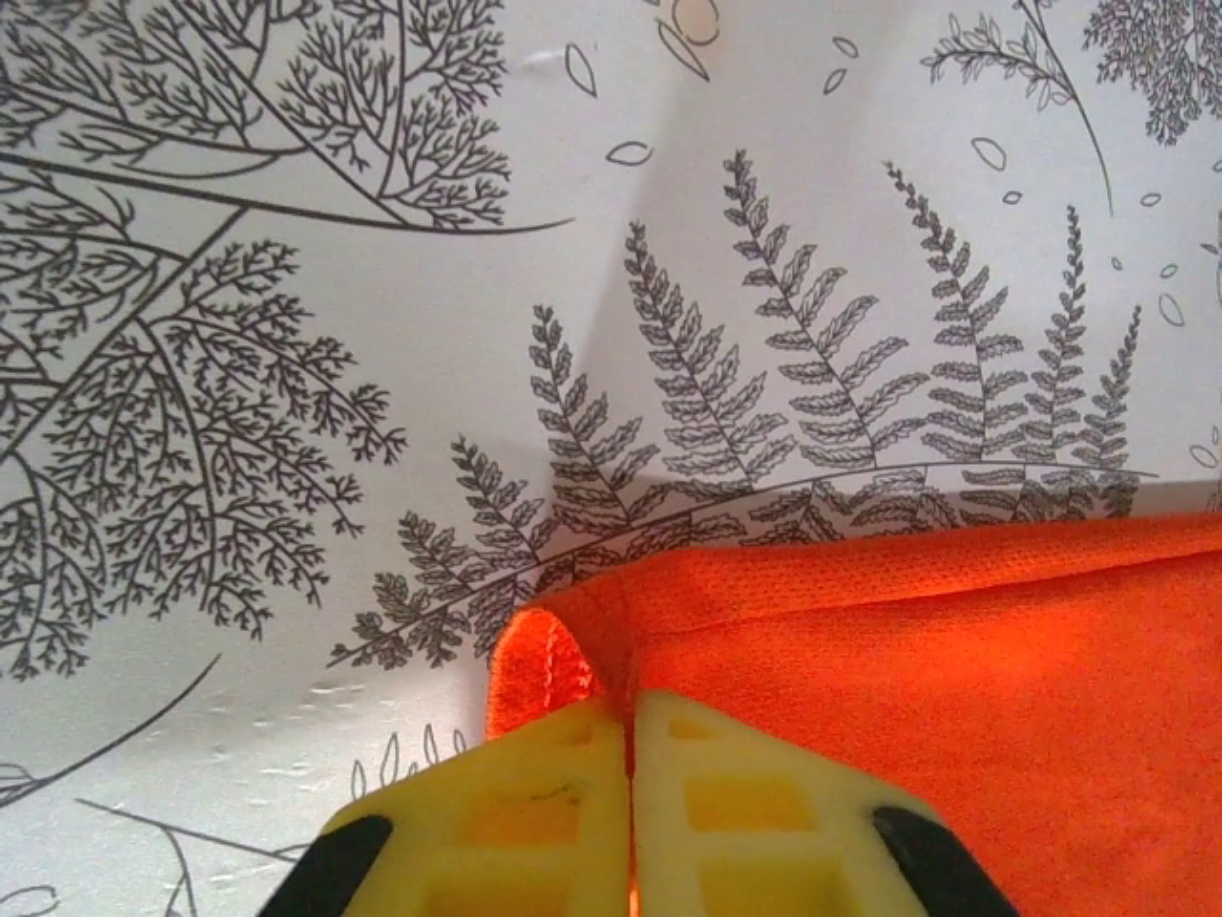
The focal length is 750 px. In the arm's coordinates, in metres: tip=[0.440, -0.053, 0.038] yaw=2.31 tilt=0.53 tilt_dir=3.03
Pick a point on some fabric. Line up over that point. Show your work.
Fabric: at (1020, 673)
Spot straight below the gripper: (579, 677)
Offset right in the picture ≈ 0.090 m
Offset up in the picture ≈ -0.014 m
Picture right, in the arm's axes = (cos(yaw), sin(yaw)) = (cos(2.31), sin(2.31)) = (-0.674, 0.739)
Picture up, in the arm's axes = (-sin(yaw), cos(yaw)) = (-0.739, -0.674)
Move = offset right × picture right + offset up × picture up = 0.090 × (-0.674, 0.739) + (-0.014) × (-0.739, -0.674) = (-0.050, 0.076) m
Target = tip + move = (0.440, -0.053) + (-0.050, 0.076) = (0.390, 0.023) m
Length of the move = √((-0.050)² + 0.076²) = 0.091 m
Already lined up (within 0.02 m)? 0.091 ≥ 0.02, so no
